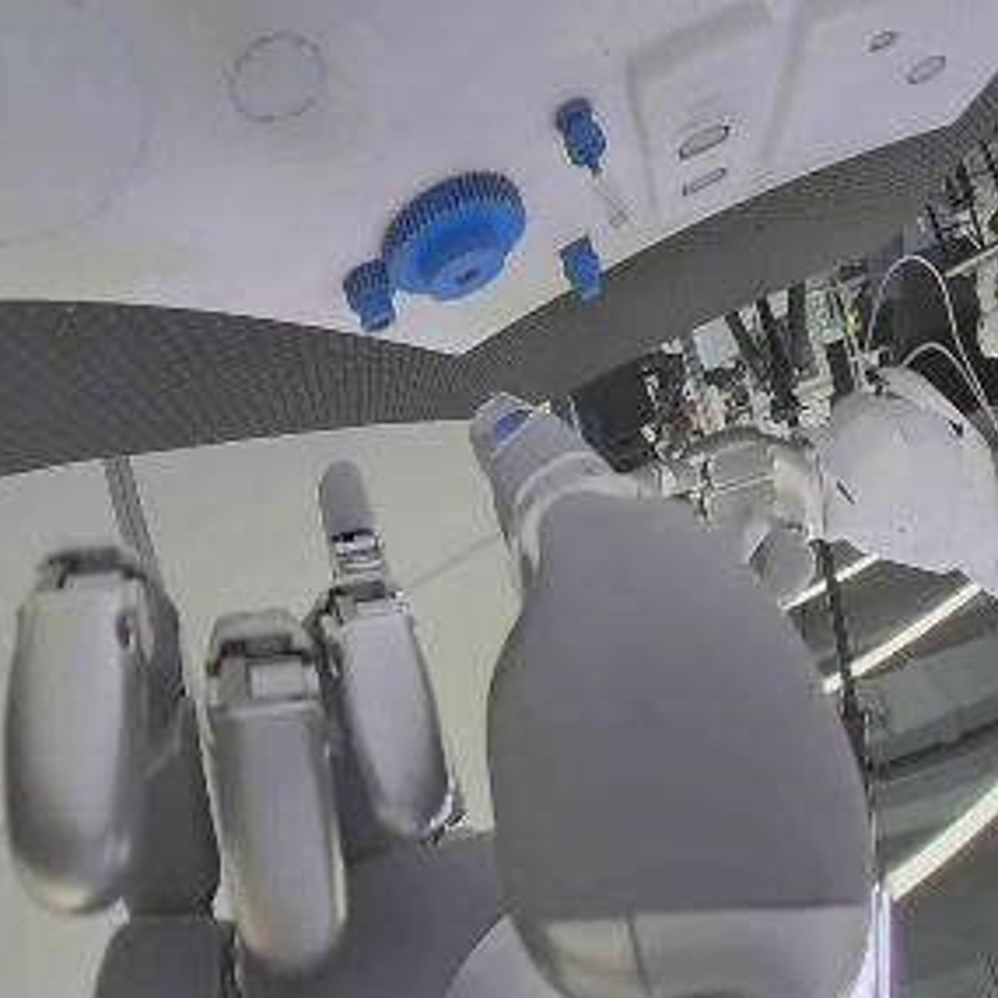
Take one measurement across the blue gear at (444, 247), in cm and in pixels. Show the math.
True size ≈ 5.9 cm
Opposite edges: (400, 292), (509, 183)
Size in the image = √((509 − 400)² + (292 − 183)²) = 154 px
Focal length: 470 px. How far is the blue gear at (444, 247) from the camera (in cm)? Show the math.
Distance from the camera = focal length × true size ÷ size in the image = 470 × 5.9 ÷ 154 = 18.0 cm
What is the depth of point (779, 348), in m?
0.697
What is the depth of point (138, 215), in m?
0.104
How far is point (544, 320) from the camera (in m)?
0.379
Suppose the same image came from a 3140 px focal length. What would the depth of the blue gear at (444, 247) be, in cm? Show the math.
Distance from the camera = focal length × true size ÷ size in the image = 3140 × 5.9 ÷ 154 = 120.3 cm
